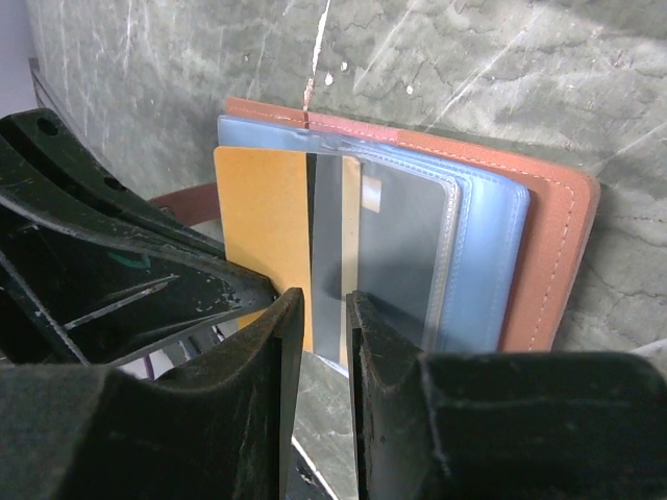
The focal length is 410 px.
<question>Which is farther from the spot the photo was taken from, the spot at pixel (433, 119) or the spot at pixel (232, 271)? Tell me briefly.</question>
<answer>That's the spot at pixel (232, 271).</answer>
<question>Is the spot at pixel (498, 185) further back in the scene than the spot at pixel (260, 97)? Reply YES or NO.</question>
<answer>NO</answer>
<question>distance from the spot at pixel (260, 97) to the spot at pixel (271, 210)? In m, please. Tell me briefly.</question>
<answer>roughly 0.059 metres</answer>
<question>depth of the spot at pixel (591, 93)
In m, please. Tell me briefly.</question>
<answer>0.087 metres.</answer>
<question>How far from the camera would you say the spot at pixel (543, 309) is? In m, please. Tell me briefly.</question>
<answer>0.099 metres, roughly.</answer>
